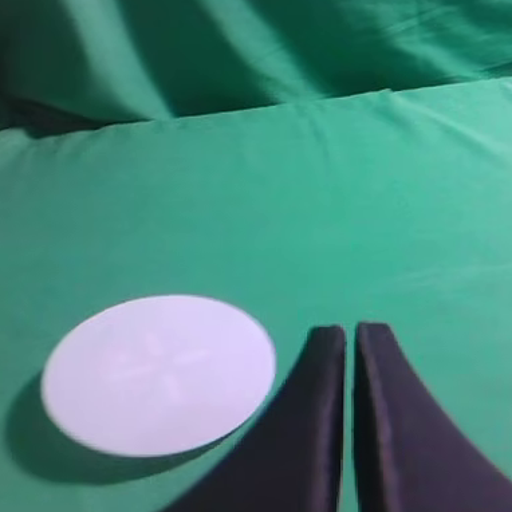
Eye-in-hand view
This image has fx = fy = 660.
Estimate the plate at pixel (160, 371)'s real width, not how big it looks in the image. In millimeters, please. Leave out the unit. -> 119
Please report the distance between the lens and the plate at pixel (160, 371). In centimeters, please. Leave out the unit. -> 35.4
